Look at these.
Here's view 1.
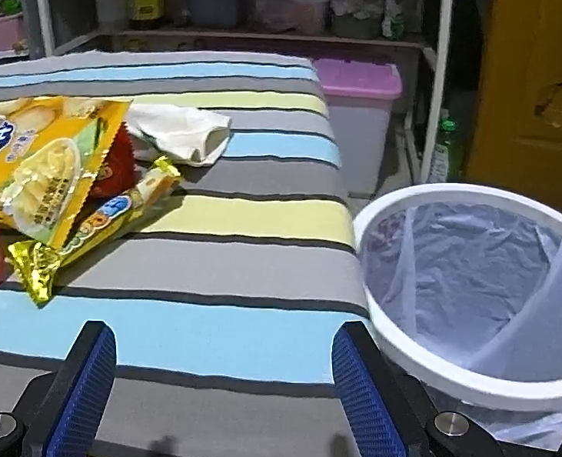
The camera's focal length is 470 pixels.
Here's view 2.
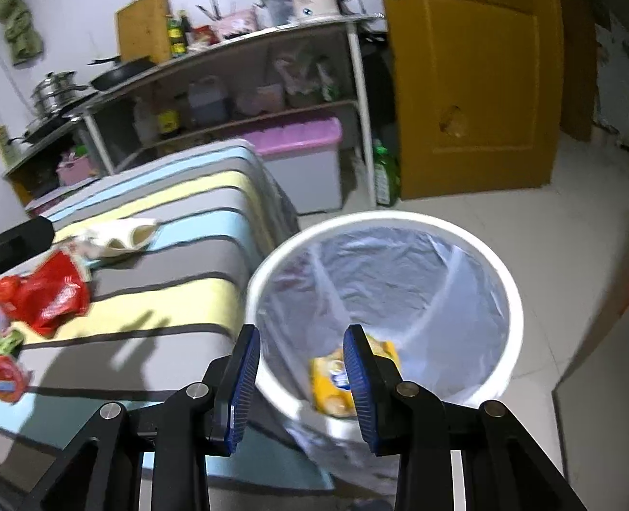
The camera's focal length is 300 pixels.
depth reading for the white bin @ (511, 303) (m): 0.203
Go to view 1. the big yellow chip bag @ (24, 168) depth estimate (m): 0.241
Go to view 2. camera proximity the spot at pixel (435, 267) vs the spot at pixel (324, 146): spot at pixel (435, 267)
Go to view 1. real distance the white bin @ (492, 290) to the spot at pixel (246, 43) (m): 1.107
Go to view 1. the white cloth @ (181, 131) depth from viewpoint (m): 0.330
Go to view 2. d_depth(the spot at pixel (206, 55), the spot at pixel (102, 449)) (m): 0.724
